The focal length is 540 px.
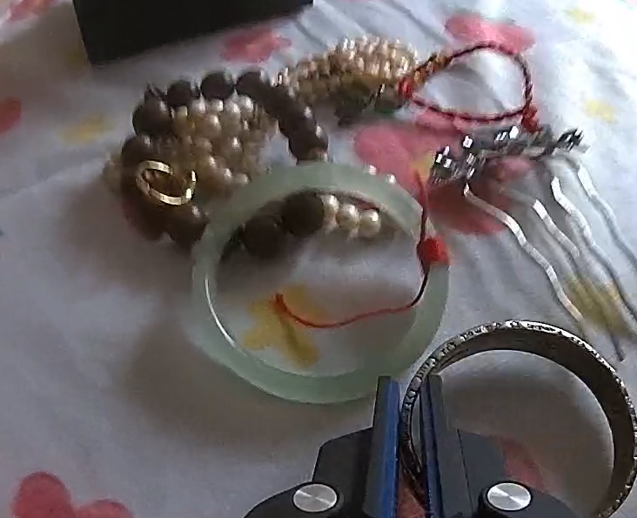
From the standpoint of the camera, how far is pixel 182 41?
0.264 metres

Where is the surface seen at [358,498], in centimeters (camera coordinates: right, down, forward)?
(0.5, 3.9, 8.1)

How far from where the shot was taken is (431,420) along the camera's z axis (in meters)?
0.101

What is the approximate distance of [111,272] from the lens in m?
0.169

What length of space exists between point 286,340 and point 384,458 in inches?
2.51

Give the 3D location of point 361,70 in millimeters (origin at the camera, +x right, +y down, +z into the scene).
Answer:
(16, -77, 211)

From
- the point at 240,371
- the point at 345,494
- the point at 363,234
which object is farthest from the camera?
the point at 363,234

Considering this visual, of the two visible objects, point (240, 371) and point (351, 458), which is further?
point (240, 371)

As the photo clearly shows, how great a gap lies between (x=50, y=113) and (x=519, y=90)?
0.223 meters

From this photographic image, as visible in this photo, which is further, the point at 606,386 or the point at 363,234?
the point at 363,234

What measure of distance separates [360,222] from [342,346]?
4.4 centimetres

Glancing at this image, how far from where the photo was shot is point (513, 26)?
0.858ft

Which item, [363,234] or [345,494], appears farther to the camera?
[363,234]

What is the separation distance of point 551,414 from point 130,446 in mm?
112

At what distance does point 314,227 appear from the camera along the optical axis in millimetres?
170

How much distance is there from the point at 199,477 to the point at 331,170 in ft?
0.315

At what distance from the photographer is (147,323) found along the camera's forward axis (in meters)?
0.156

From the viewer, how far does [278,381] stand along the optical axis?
0.456 feet

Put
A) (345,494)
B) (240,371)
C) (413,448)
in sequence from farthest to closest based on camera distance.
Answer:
(240,371) > (413,448) > (345,494)

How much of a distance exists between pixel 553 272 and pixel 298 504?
11.6cm

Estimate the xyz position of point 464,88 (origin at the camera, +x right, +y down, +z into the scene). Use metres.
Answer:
(0.063, -0.076, 0.222)

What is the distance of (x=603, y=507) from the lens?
0.352ft

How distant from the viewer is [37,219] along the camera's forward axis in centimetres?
18.7
